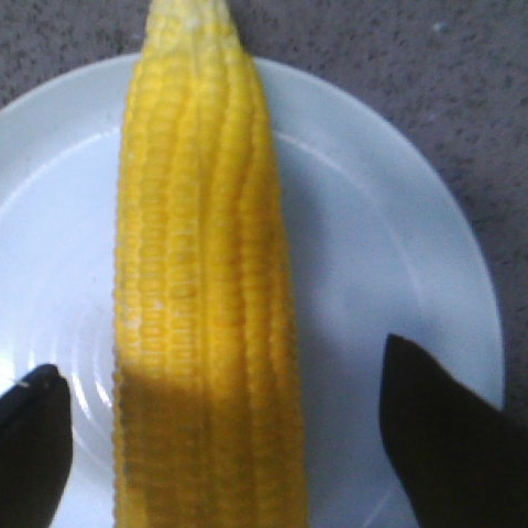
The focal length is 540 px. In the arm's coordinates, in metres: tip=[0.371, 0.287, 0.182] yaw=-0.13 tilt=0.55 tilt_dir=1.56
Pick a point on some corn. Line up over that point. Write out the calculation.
Corn: at (201, 275)
Going straight down, the gripper lands at: (234, 397)
Error right in the image: about -0.007 m
Error up in the image: about 0.028 m
Image right, in the arm's axes = (cos(yaw), sin(yaw)) = (cos(-0.13), sin(-0.13)) = (0.992, -0.130)
Image up, in the arm's axes = (-sin(yaw), cos(yaw)) = (0.130, 0.992)
Move = error right * image right + error up * image up = -0.007 * (0.992, -0.130) + 0.028 * (0.130, 0.992) = (-0.003, 0.029) m
Goal = tip + move = (0.371, 0.287) + (-0.003, 0.029) = (0.368, 0.316) m
Length of the move = sqrt((-0.003)^2 + 0.029^2) = 0.029 m
Lined up to begin with (within 0.02 m)? 0.029 >= 0.02, so no
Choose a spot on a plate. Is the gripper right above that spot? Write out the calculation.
Plate: at (13, 252)
Going straight down, the gripper lands at: (234, 397)
Error right in the image: about -0.074 m
Error up in the image: about 0.044 m
Image right, in the arm's axes = (cos(yaw), sin(yaw)) = (cos(-0.13), sin(-0.13)) = (0.992, -0.130)
Image up, in the arm's axes = (-sin(yaw), cos(yaw)) = (0.130, 0.992)
Move = error right * image right + error up * image up = -0.074 * (0.992, -0.130) + 0.044 * (0.130, 0.992) = (-0.068, 0.053) m
Goal = tip + move = (0.371, 0.287) + (-0.068, 0.053) = (0.303, 0.340) m
Length of the move = sqrt((-0.068)^2 + 0.053^2) = 0.086 m
Lined up (within 0.02 m)? 0.086 >= 0.02, so no
